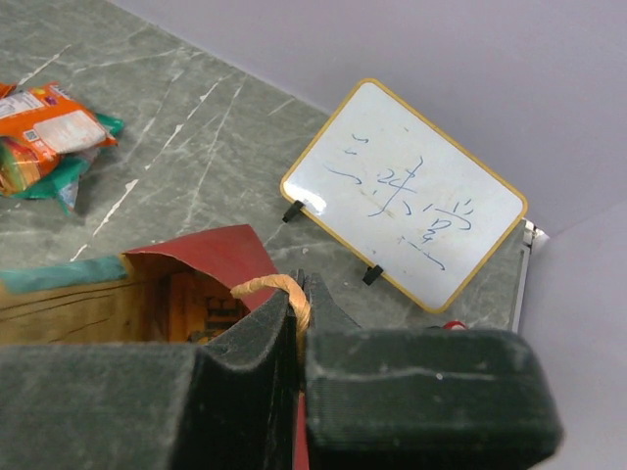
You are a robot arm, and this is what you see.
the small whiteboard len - 298 millimeters
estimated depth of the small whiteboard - 547 millimeters
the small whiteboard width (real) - 210 millimeters
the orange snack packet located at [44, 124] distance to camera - 463 millimeters
